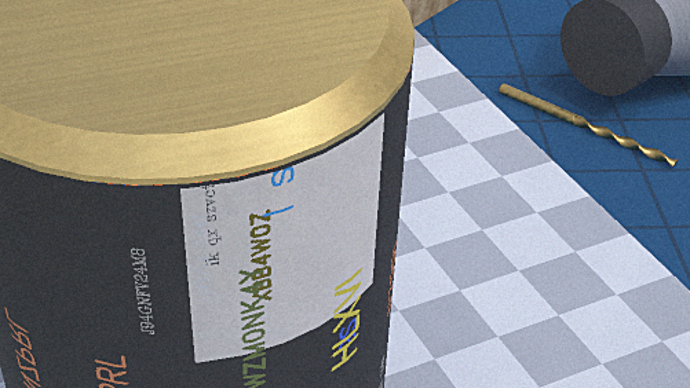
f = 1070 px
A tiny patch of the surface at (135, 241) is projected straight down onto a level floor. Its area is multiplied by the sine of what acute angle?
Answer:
About 0 degrees
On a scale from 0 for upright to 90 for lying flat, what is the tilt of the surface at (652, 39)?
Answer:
About 29 degrees
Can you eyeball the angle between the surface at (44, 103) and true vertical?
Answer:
About 90 degrees
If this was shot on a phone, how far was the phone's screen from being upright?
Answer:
About 39 degrees
